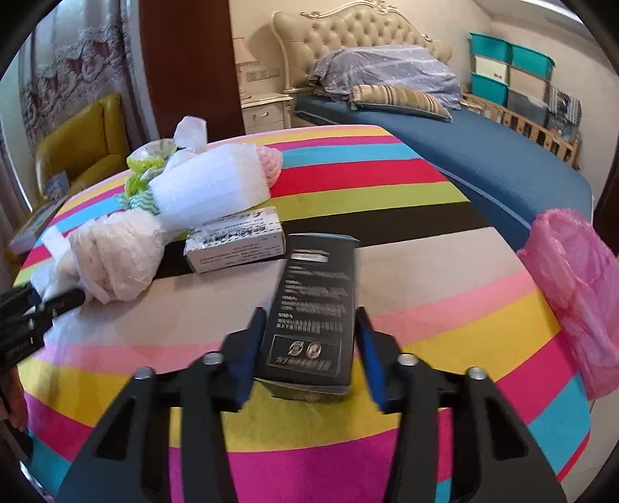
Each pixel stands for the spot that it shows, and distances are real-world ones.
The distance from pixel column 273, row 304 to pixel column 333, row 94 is 1567 mm.
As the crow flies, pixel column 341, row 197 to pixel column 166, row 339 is 200 mm.
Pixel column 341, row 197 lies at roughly 234 mm from the camera.
